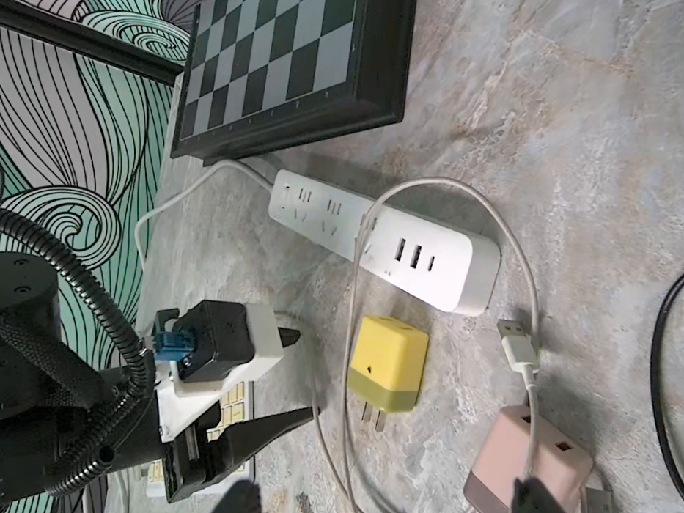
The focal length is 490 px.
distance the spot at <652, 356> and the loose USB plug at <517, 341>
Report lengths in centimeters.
5.7 centimeters
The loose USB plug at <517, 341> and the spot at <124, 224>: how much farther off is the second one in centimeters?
56.4 centimeters
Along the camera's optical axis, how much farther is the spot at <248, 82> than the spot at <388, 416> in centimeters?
14.0 centimeters
